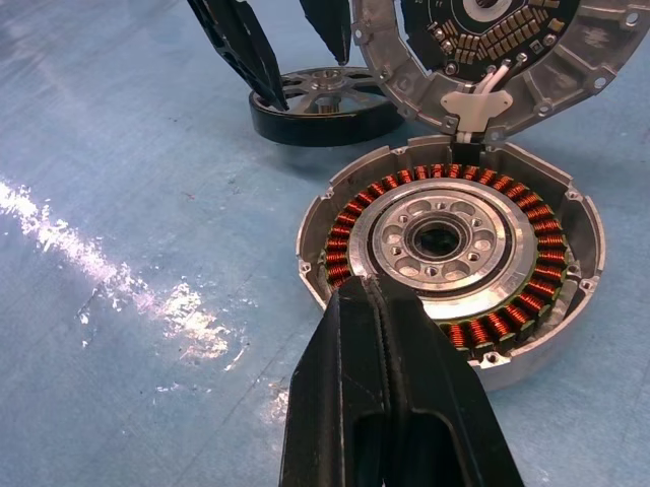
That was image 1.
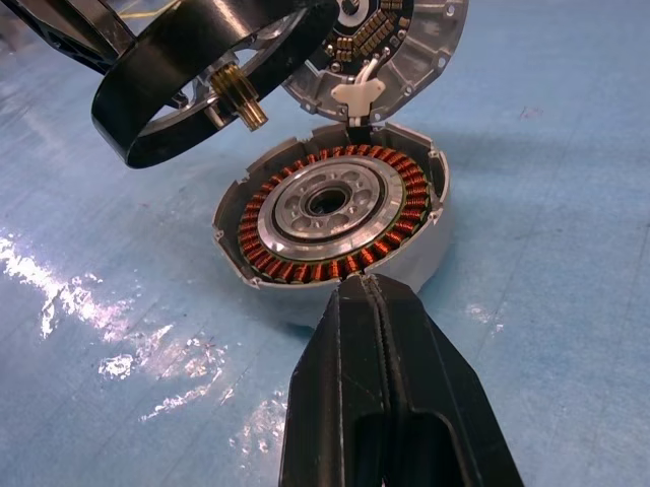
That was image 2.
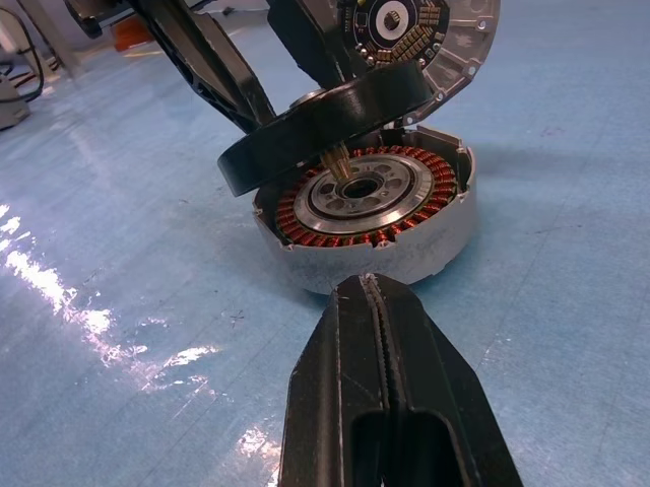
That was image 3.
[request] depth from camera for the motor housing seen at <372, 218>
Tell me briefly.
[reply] 15.8 cm.
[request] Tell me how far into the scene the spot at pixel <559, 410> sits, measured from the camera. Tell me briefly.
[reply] Estimated at 11.3 cm.
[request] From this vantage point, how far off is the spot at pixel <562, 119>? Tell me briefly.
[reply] Roughly 22.4 cm.
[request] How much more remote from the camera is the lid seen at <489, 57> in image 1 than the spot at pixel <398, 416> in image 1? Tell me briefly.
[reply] Roughly 8.1 cm.
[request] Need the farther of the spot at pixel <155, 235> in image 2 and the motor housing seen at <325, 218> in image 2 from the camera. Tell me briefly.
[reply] Probably the spot at pixel <155, 235> in image 2.
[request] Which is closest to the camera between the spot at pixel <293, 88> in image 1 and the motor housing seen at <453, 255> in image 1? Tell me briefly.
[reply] Should be the motor housing seen at <453, 255> in image 1.
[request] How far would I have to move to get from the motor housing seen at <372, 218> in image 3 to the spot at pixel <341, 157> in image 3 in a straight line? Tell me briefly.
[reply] About 2.7 cm, straight-line.
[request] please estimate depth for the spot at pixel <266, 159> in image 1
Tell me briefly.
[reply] 23.8 cm.
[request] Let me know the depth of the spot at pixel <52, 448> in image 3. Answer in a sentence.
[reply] The spot at pixel <52, 448> in image 3 sits about 15.6 cm away.
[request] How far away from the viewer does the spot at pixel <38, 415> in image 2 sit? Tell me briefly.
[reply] Approximately 17.6 cm.
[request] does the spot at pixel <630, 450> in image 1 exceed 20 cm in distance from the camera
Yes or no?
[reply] no
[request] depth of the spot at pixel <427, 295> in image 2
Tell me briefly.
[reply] 15.5 cm or so.
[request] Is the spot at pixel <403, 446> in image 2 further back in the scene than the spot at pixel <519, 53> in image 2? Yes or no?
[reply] no
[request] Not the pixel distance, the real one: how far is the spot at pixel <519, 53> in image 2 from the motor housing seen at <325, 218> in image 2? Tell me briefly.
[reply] About 18.8 cm, straight-line.
